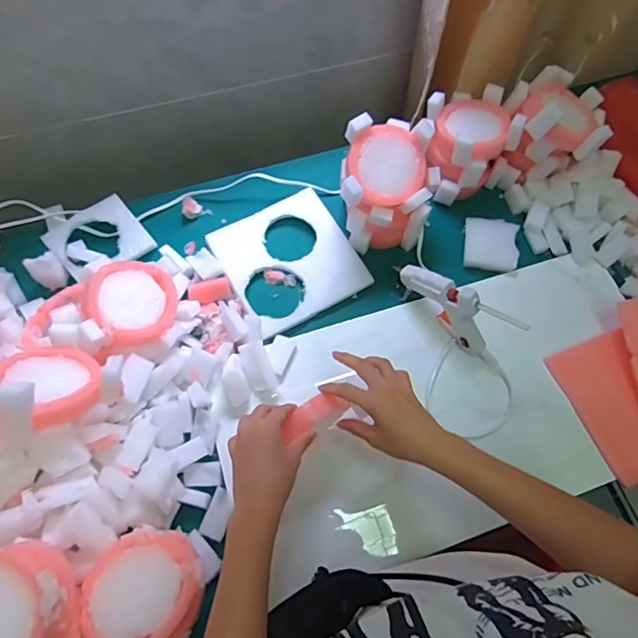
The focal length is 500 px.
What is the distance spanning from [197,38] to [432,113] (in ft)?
1.130

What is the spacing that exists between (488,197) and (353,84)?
332 millimetres

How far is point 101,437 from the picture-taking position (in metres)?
0.547

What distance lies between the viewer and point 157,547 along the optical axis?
0.488 meters

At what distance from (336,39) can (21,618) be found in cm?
81.1

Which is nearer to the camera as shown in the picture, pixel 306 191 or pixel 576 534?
pixel 576 534

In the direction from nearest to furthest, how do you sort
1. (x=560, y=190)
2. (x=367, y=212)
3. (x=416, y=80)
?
(x=367, y=212)
(x=560, y=190)
(x=416, y=80)

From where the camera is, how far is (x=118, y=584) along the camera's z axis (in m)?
0.477

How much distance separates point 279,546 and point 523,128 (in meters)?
0.607

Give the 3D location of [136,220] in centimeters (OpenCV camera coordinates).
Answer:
(-25.9, -14.1, 71.7)

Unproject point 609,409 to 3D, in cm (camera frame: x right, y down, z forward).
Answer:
(37.1, 11.5, 63.0)

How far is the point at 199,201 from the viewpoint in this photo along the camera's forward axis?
0.746 metres

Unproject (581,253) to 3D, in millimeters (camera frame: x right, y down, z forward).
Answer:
(386, -97, 717)

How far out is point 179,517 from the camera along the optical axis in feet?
1.937

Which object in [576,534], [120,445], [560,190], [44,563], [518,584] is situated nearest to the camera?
[518,584]

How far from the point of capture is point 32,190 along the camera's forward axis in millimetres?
855

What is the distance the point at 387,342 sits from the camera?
67.7 centimetres

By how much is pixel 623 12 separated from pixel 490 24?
0.844 feet

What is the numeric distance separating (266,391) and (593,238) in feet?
1.692

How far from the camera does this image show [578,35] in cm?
79.4

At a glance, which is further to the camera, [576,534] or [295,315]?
[295,315]

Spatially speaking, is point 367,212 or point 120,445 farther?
point 367,212

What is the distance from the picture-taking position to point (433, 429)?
0.475m
